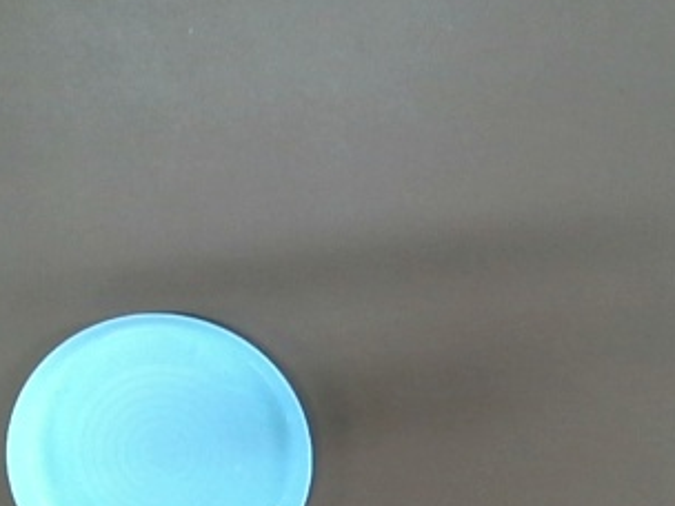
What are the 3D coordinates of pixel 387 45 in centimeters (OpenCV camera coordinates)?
(2.8, -11.8, 50.4)

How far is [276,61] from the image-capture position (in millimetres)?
501

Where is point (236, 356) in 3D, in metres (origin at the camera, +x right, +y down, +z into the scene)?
(-0.062, 0.063, 0.518)

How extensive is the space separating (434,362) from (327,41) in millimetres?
201

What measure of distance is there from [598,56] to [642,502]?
11.02 inches

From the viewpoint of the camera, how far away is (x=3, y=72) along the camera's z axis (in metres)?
0.492

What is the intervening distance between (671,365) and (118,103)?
37.1 centimetres

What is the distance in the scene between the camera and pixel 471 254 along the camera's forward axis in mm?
522

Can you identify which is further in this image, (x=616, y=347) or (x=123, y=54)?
(x=616, y=347)

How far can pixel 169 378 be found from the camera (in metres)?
0.518

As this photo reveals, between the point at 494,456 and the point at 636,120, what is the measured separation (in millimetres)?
220

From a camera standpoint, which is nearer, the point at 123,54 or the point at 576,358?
the point at 123,54

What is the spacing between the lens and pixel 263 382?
0.522 meters

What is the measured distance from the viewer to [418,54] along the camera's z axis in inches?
19.90

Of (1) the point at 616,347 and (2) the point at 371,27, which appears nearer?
(2) the point at 371,27

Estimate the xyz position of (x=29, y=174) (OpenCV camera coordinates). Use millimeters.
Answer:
(-180, -46, 500)

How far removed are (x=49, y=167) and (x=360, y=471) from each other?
265 mm

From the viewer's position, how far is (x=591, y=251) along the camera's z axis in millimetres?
526

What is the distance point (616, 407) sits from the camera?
1.770 feet

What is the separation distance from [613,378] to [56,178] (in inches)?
14.16

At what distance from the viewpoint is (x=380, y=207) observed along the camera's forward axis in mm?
515
